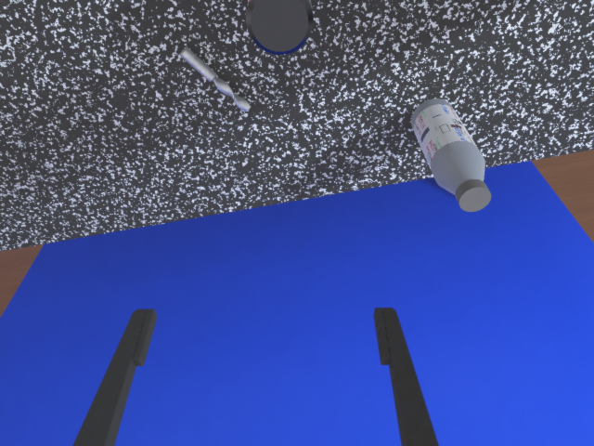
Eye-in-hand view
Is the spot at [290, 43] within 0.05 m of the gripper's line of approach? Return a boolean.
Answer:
true
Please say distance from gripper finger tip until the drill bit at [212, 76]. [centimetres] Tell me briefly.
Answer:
The distance separating the drill bit at [212, 76] from the fingertips is 41.8 cm.
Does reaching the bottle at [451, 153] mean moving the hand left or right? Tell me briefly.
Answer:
To center on the bottle at [451, 153], the arm must translate right.
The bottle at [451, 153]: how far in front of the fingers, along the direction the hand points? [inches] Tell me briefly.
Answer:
Looking down the gripper's axis, the fingertips are behind the bottle at [451, 153] by 11.6 in.
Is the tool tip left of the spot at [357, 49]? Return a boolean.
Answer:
true
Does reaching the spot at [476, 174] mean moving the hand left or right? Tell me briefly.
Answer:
The spot at [476, 174] is positioned to the gripper's right.
